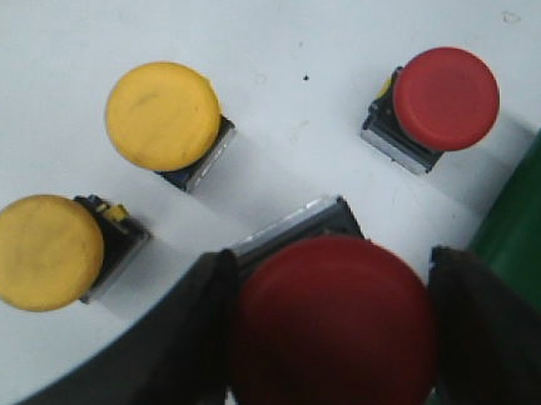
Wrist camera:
Question: Sweeping a ruler's edge bottom-to-top across the picture, which object does it meet first, the yellow button seen at (43,248) or the red button seen at (446,89)? Return JSON.
Answer: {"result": "the yellow button"}

Question: Scanning the photo from the right edge inward, does the yellow button seen at (43,248) show up later than the red button seen at (446,89)? Return JSON.
Answer: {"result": "yes"}

Question: Where should a robot be, right or left of the red button seen at (446,89), to push it away from the side edge of the picture it's nearest? Return JSON.
Answer: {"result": "right"}

